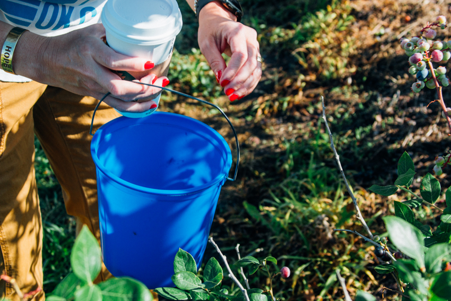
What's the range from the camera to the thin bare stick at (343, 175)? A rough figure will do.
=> The camera is 26 inches from the thin bare stick at (343, 175).
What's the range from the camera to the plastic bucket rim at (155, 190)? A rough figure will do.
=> The camera is 26 inches from the plastic bucket rim at (155, 190).
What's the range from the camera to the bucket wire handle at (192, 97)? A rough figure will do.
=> The camera is 28 inches from the bucket wire handle at (192, 97).
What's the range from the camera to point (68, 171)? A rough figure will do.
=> The camera is 37 inches from point (68, 171).
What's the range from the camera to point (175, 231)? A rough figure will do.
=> The camera is 29 inches from point (175, 231).
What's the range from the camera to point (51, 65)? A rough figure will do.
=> The camera is 27 inches from point (51, 65).
